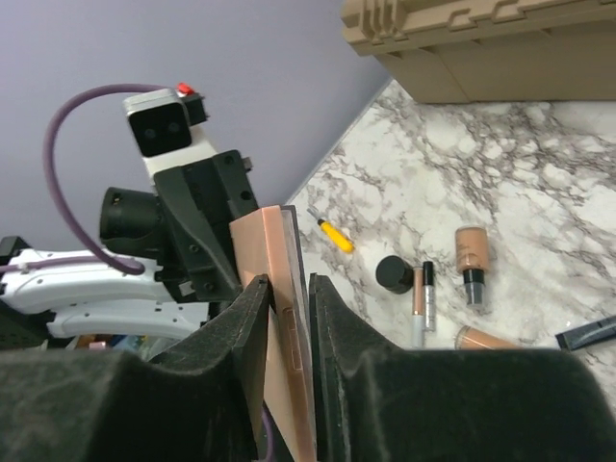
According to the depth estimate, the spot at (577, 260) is 0.386 m from the camera.
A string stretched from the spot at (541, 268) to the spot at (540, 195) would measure 0.090 m.
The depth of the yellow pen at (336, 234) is 0.625 m.
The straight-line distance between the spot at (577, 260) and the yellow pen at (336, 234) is 0.336 m.
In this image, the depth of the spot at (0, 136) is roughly 0.556 m.
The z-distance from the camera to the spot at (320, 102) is 0.745 m.
